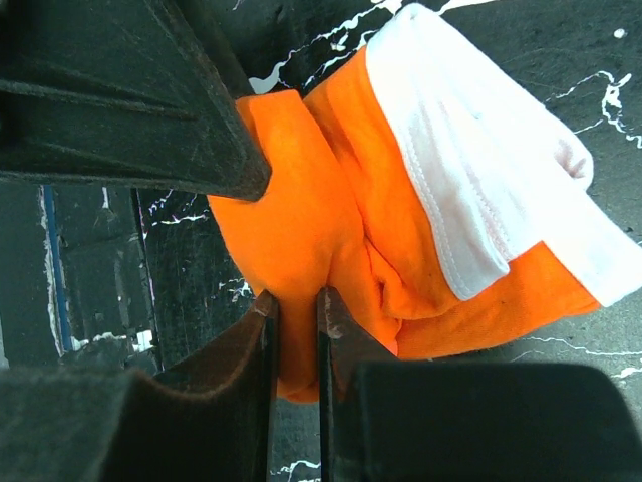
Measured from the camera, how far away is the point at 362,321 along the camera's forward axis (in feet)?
0.472

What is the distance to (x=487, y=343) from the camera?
0.136 meters

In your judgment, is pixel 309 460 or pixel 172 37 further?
pixel 309 460

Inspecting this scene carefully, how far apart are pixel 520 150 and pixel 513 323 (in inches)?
2.02

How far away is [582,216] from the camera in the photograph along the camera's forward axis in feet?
0.395

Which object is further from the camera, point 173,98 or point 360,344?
point 173,98

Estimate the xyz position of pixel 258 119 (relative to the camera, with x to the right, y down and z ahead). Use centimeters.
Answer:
(-1.9, -3.7, 13.5)

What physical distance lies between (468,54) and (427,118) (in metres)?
0.025

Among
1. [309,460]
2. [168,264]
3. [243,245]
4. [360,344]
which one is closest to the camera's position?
[360,344]

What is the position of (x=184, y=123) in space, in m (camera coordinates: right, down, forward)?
(-0.037, -0.032, 0.119)

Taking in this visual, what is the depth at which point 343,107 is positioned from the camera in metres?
0.151

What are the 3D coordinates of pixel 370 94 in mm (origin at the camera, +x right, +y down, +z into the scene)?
(16, -48, 143)

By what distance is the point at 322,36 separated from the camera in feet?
0.582

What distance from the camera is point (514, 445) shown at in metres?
0.030

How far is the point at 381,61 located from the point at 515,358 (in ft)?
0.358

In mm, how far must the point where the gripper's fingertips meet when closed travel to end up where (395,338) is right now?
37

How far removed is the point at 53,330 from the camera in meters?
0.245

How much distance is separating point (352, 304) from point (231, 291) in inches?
2.92

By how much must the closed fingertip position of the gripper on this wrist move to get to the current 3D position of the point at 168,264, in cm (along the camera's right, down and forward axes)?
(-6.7, -0.8, 6.2)

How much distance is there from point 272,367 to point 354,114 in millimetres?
88

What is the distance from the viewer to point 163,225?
212 mm

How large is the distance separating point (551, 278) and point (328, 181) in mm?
72

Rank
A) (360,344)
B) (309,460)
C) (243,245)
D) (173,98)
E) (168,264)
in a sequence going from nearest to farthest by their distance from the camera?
1. (360,344)
2. (173,98)
3. (243,245)
4. (309,460)
5. (168,264)

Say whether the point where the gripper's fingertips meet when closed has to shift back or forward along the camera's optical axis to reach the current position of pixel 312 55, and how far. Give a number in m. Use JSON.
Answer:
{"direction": "forward", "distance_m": 0.030}

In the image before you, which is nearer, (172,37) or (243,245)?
(172,37)

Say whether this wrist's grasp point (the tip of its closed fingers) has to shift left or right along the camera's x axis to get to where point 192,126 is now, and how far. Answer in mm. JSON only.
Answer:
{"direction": "left", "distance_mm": 28}

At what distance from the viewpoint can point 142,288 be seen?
0.723 ft
